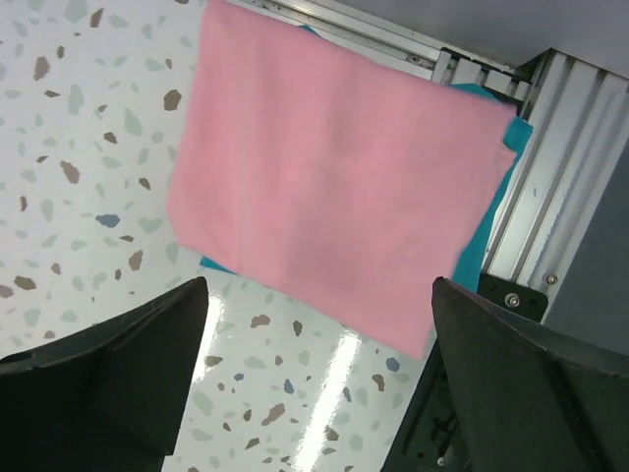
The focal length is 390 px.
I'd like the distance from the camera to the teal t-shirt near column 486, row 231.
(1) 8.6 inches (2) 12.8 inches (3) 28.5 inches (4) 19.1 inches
(2)
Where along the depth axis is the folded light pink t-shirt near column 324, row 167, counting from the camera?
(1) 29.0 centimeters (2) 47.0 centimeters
(1)
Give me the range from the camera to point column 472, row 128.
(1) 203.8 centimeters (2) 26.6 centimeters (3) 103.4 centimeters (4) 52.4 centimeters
(2)
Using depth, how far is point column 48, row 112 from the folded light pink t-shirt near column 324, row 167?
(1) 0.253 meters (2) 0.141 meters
(1)
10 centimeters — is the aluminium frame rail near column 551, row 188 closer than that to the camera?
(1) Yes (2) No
(2)
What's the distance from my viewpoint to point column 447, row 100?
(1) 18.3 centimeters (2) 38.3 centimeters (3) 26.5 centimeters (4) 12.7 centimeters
(3)
